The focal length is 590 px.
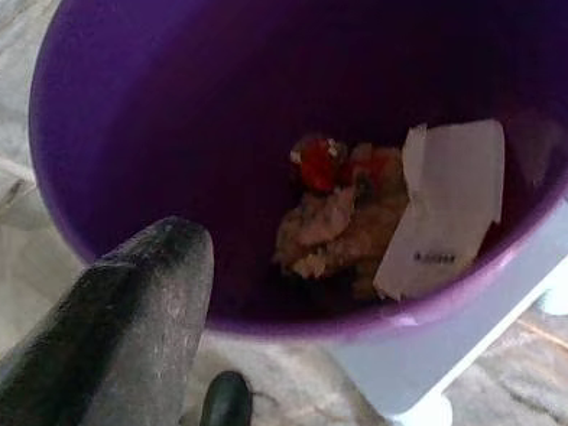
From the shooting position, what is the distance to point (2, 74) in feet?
3.816

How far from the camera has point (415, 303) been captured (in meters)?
0.224

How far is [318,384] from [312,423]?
0.162 ft

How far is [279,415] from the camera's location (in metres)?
0.784

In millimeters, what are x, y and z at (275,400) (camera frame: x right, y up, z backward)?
(-10, -252, -793)

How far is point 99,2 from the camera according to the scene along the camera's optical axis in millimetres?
353

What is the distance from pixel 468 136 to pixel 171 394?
1.384 feet

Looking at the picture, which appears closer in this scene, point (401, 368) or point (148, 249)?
point (148, 249)

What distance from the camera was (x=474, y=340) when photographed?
504mm

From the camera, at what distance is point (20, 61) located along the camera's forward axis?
1163 mm

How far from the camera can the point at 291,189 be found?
0.562 meters

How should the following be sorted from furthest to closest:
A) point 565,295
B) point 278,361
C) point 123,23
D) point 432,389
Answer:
1. point 278,361
2. point 565,295
3. point 432,389
4. point 123,23

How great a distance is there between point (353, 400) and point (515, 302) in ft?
1.063

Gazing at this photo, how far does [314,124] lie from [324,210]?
8.3 centimetres

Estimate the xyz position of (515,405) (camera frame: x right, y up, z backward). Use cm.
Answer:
(28.5, -23.7, -69.6)

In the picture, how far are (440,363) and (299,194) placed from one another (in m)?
0.202

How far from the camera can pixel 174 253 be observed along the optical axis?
86 millimetres

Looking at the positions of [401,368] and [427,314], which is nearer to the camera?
[427,314]

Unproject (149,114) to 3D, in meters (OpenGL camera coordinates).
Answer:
(-0.090, 0.066, -0.406)

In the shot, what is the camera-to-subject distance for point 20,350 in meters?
0.070

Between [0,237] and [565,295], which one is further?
[0,237]

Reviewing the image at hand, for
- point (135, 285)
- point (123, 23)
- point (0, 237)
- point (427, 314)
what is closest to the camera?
point (135, 285)

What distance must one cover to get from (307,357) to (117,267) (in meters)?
0.746
